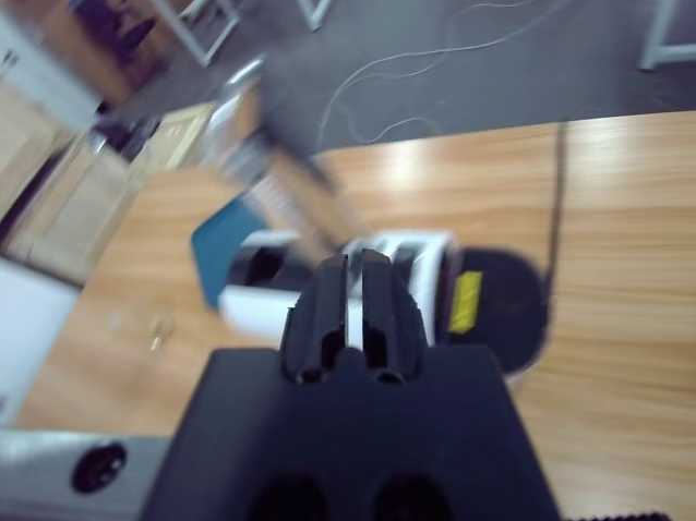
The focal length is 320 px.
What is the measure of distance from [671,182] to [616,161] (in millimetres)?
66

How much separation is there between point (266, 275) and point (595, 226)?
395mm

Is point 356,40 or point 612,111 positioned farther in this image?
point 356,40

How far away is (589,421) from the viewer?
1.002 ft

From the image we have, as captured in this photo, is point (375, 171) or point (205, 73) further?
point (205, 73)

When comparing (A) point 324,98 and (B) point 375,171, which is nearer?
(B) point 375,171

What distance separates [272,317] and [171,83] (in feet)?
13.49

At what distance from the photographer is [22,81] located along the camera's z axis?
2774mm

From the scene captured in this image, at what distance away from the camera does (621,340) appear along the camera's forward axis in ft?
1.07

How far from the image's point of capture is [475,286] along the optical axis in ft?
0.81

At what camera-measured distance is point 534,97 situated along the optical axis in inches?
58.98

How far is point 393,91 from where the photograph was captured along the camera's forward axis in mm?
1932

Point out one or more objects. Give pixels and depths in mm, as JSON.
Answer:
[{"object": "machine", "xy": [427, 264], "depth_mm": 217}]

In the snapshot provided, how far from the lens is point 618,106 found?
1.30m

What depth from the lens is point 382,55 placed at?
84.73 inches

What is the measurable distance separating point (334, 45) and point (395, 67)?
2.321 feet

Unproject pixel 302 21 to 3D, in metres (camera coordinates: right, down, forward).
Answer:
(-0.390, -2.068, 2.886)

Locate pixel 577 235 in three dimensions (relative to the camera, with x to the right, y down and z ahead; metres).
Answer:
(0.284, -0.030, 0.395)
